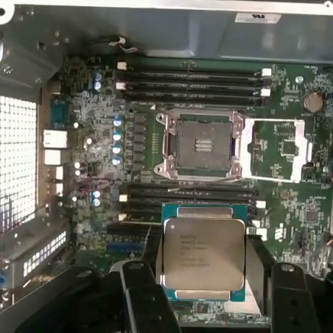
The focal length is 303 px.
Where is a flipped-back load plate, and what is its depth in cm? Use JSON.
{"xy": [277, 149], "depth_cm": 32.5}
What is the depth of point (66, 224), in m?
0.323
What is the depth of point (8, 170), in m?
0.247
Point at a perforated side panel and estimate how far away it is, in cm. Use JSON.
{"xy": [8, 158], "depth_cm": 24.6}
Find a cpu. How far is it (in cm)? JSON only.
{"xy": [205, 253], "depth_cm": 15.9}
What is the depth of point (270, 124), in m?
0.323
